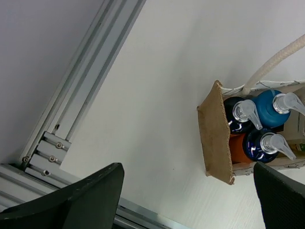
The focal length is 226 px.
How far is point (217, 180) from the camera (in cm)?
45.5
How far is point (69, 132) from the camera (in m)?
0.464
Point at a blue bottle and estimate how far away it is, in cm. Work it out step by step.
Position in the image: (267, 109)
Opposite edges: (275, 90), (285, 120)
Size in the image = sqrt((285 - 275)**2 + (120 - 90)**2) = 32 px
True size ~ 4.7 cm
Distance from the camera = focal length * true size / size in the image = 226 * 4.7 / 32 = 33.2 cm
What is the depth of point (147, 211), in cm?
44.5
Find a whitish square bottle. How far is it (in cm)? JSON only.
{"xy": [302, 129], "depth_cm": 30.9}
